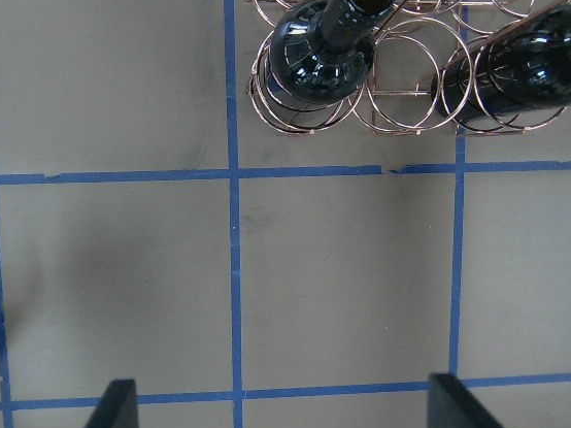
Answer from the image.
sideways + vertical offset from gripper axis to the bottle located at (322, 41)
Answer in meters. right: 0.034m, then up: 0.147m
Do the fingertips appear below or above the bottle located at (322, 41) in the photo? below
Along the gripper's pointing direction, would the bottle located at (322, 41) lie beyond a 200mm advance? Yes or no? no
